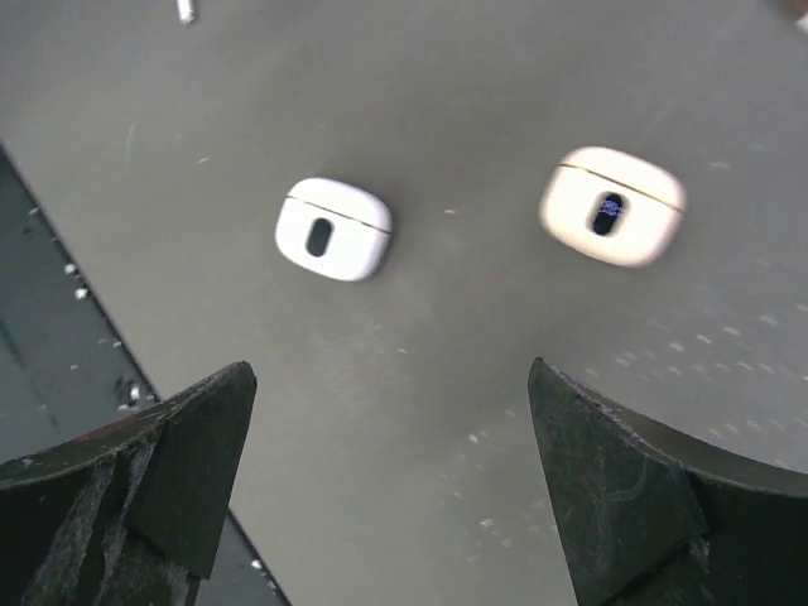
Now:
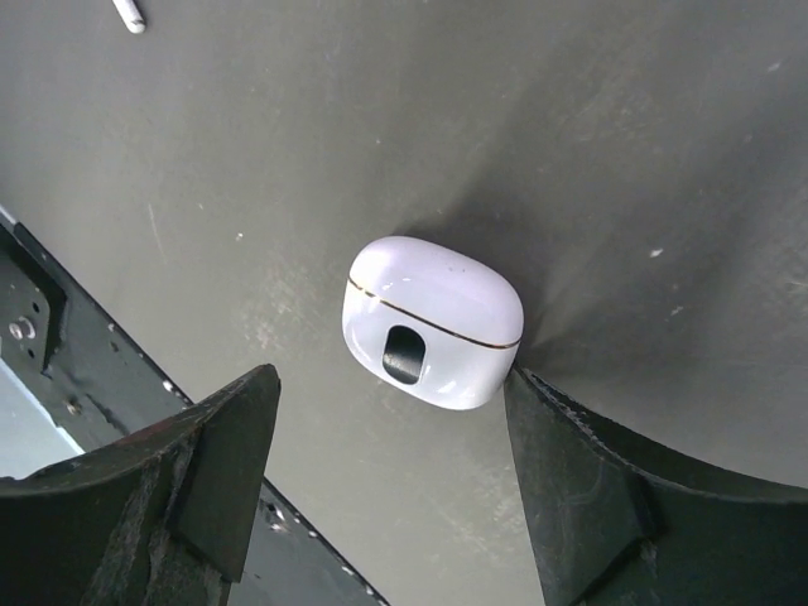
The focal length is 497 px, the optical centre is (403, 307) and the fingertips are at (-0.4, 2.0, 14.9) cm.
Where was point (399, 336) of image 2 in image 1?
[317, 225]
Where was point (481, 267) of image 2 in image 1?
[367, 194]
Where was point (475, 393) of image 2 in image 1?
[362, 265]
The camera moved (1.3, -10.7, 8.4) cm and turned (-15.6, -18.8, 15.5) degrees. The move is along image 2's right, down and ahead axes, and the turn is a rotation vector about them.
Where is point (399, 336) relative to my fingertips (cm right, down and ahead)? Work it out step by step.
Match in image 1: (317, 225)
Lens distortion: small
With the camera's turn undone = (317, 225) rotated by (15.6, 18.8, -15.5) degrees = (440, 84)
Shift in y = 84 − 336 = -252 px
Pixels from centre = 84 − 307 = -223 px
Depth = (focal length × move down − pixels from centre × move ahead) / shift = (497 × (-10.7) − (-223) × 8.4) / (-252) = (-5317.9 − (-1873.2)) / (-252) = -3444.7 / (-252) = 13.7 cm
Right of the camera = (x − centre x) × depth / focal length = (399 − 403) × 13.7 / 497 = -0.1 cm
Down from the camera = (y − centre y) × depth / focal length = (336 − 307) × 13.7 / 497 = 0.8 cm
Offset = (right, down, depth) − fingertips = (-0.1, 0.8, 13.7) − (-0.4, 2.0, 14.9) = (0.3, -1.2, -1.2) cm
Between the fingers? maybe
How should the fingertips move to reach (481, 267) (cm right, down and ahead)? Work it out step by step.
Match in image 1: (367, 194)
Lens distortion: small
With the camera's turn undone = (367, 194) rotated by (15.6, 18.8, -15.5) degrees = (483, 27)
Shift in y = 27 − 267 = -240 px
Pixels from centre = 27 − 307 = -280 px
Depth = (focal length × move down − pixels from centre × move ahead) / shift = (497 × (-10.7) − (-280) × 8.4) / (-240) = (-5317.9 − (-2352)) / (-240) = -2965.9 / (-240) = 12.4 cm
Right of the camera = (x − centre x) × depth / focal length = (481 − 403) × 12.4 / 497 = 1.9 cm
Down from the camera = (y − centre y) × depth / focal length = (267 − 307) × 12.4 / 497 = -1.0 cm
Offset = (right, down, depth) − fingertips = (1.9, -1.0, 12.4) − (-0.4, 2.0, 14.9) = (2.3, -3.0, -2.5) cm
Between the fingers? no
